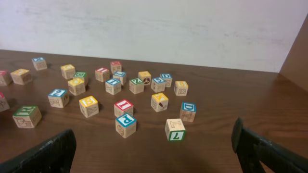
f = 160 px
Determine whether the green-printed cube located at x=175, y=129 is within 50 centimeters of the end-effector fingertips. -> Yes.
